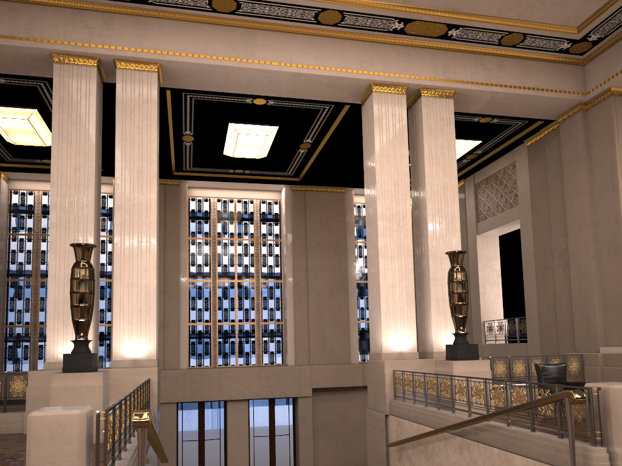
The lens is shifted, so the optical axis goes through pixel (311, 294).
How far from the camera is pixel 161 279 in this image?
15723 mm

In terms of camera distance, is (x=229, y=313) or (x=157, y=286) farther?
(x=229, y=313)

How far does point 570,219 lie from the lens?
39.0 ft

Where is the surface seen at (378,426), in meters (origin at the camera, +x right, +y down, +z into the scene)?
(1.24, 2.43, 9.82)

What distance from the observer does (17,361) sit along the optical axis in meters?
15.2

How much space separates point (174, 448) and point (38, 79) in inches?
387

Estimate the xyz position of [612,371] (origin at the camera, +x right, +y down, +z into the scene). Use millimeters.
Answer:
(5883, 1509, 10440)

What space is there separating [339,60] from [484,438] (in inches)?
292

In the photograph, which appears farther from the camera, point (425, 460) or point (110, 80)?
point (110, 80)

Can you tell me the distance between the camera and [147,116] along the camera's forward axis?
31.0 ft

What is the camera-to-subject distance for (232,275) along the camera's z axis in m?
16.9

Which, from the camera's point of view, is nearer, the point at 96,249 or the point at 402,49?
the point at 96,249

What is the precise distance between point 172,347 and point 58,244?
715cm

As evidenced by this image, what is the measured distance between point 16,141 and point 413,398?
36.1ft

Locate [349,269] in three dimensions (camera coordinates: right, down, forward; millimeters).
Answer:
(1237, -791, 17156)

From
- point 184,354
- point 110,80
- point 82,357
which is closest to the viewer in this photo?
point 82,357

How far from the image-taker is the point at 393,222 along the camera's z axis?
10303mm

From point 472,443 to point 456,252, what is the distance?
11.3 ft

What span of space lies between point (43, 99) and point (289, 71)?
5.30 m

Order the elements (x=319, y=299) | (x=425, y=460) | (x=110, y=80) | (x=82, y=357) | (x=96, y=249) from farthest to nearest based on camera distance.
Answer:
(x=319, y=299)
(x=110, y=80)
(x=96, y=249)
(x=425, y=460)
(x=82, y=357)

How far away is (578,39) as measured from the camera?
420 inches

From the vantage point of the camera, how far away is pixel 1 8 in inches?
351

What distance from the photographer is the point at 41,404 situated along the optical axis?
8.33 m
